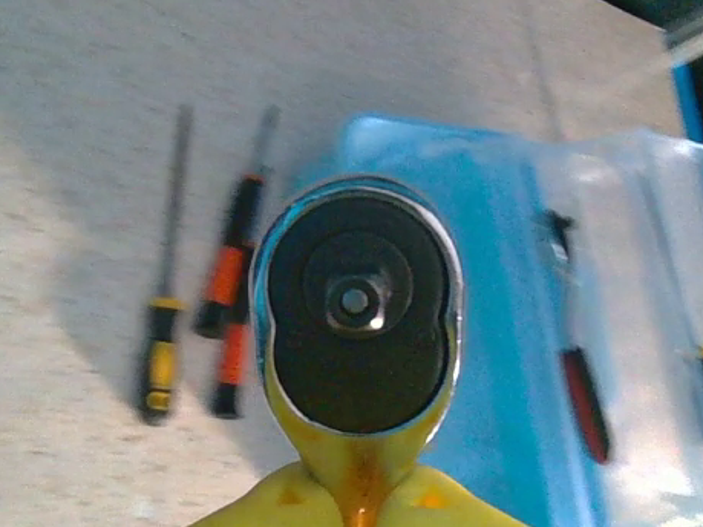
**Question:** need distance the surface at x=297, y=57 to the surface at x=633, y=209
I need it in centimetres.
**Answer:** About 23.6 cm.

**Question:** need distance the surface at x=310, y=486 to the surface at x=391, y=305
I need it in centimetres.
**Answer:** About 2.8 cm.

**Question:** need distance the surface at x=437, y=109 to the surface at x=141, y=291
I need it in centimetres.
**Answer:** About 26.7 cm.

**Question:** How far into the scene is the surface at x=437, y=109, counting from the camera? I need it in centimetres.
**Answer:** About 45.6 cm.

